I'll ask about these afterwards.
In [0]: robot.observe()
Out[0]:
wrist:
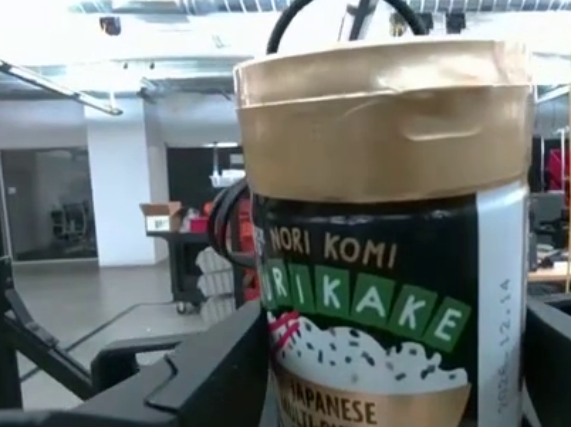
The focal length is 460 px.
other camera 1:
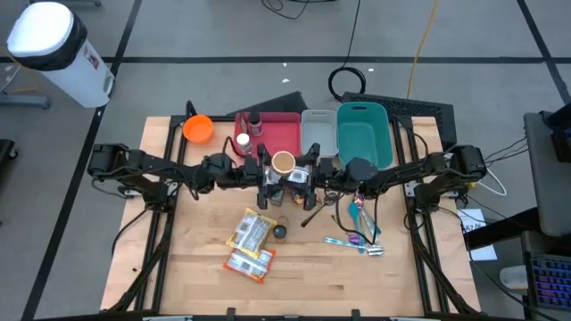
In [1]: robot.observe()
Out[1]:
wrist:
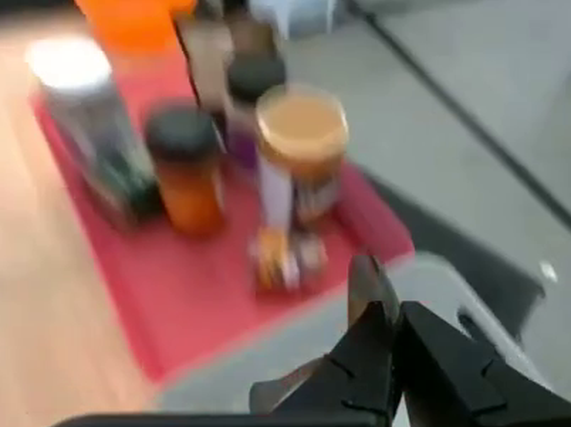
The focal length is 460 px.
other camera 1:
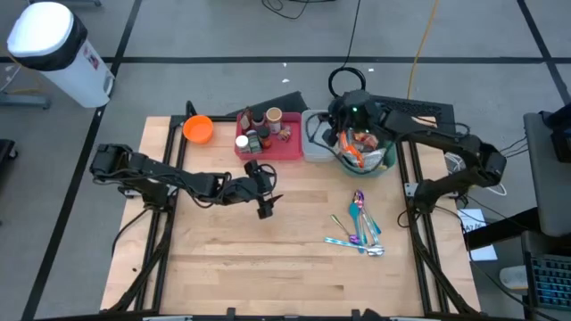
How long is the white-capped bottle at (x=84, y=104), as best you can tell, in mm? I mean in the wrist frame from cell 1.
130 mm or so.
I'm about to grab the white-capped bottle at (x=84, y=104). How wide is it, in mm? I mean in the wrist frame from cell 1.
That'd be about 43 mm.
